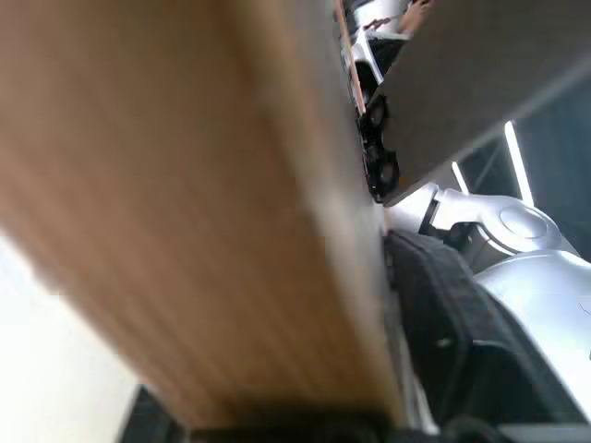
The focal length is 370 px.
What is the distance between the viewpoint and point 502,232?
27.3 centimetres

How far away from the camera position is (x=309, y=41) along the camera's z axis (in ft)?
0.193

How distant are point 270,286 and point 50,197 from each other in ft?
0.106

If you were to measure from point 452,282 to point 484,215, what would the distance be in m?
0.246

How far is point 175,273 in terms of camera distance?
0.052 m

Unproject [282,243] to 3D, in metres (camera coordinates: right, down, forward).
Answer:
(-0.002, 0.003, 0.049)

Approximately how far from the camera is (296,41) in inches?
1.84

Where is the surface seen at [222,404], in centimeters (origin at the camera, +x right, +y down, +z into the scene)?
(-1.3, 3.2, 6.4)

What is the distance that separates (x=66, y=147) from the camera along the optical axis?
0.045 meters

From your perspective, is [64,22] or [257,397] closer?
[64,22]

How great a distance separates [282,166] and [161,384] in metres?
0.044

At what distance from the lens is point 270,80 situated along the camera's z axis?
4.2 cm

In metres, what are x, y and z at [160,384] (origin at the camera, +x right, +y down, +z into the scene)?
(-0.023, 0.028, 0.062)

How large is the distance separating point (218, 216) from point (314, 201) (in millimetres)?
13

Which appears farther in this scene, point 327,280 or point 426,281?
point 426,281

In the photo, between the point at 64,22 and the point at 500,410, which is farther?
the point at 500,410

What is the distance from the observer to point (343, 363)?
0.059 m

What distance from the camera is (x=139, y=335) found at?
5.8cm

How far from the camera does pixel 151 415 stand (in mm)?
65
